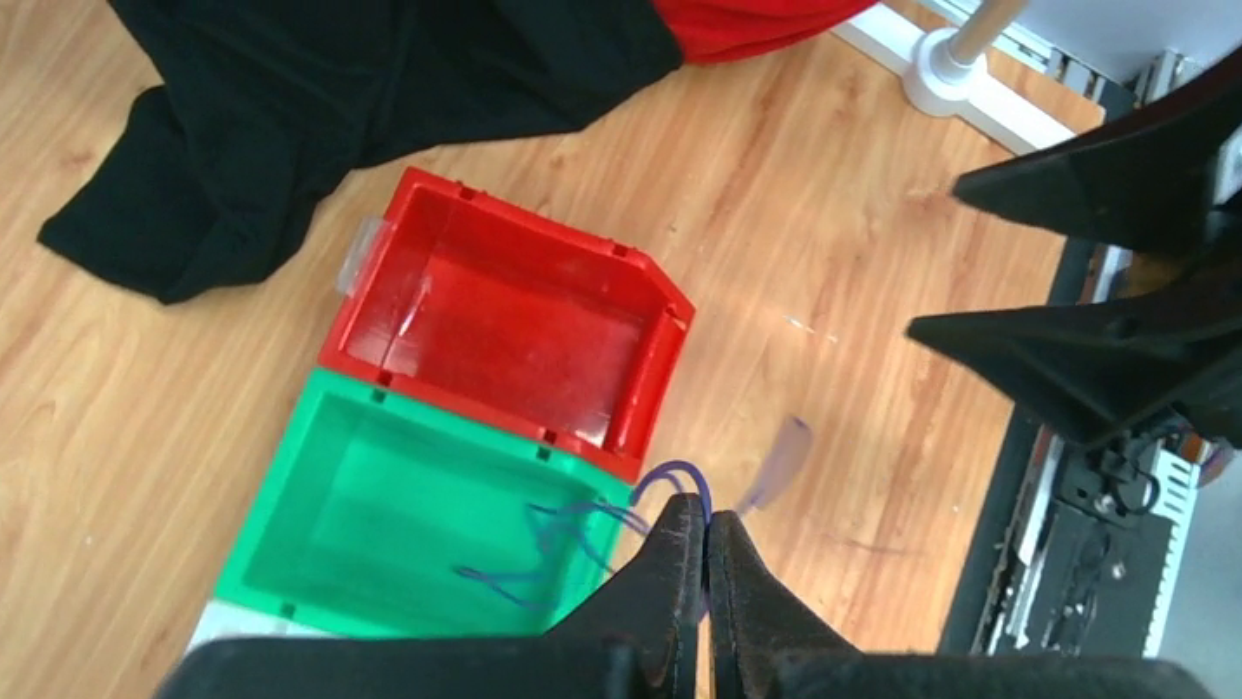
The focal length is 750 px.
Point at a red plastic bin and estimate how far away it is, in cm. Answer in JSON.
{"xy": [514, 320], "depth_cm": 47.9}
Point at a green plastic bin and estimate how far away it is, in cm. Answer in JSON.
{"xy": [401, 486], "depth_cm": 44.9}
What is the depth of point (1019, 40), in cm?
64.2
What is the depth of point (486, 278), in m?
0.48
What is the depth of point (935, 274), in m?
0.56
